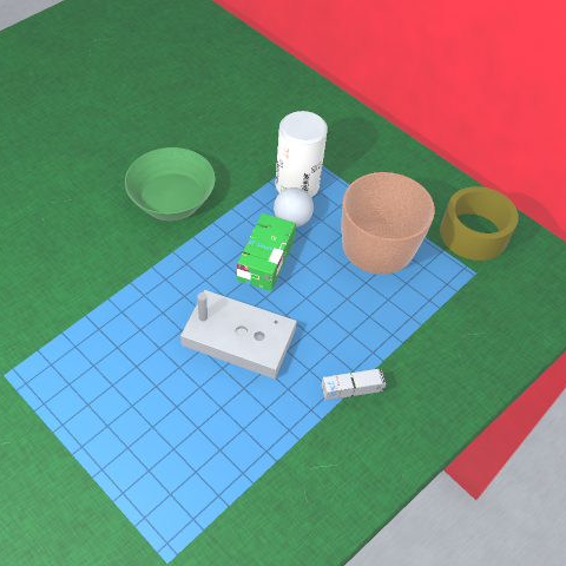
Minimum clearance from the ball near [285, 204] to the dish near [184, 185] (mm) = 90 millimetres
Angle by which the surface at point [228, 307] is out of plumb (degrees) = 90 deg
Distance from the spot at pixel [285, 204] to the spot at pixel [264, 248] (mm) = 78 millimetres
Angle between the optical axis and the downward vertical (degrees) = 36 deg
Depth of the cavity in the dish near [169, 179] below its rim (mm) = 36 millimetres
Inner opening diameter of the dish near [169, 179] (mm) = 128 millimetres
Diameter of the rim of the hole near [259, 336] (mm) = 14 millimetres
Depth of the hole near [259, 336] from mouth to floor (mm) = 8 millimetres
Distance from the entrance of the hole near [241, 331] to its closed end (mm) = 6 millimetres
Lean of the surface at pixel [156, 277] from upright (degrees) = 90 deg
